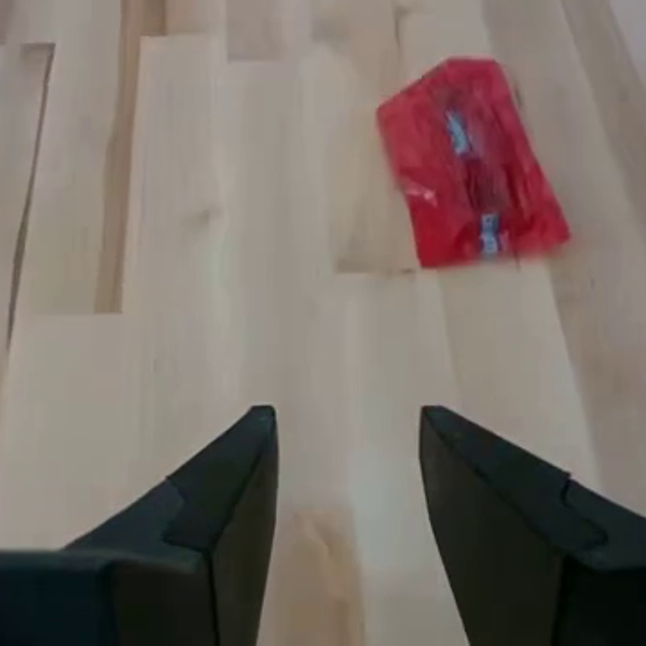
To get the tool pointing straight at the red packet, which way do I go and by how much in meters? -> 0.067 m right / 0.037 m up
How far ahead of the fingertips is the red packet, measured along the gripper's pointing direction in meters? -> 0.170 m
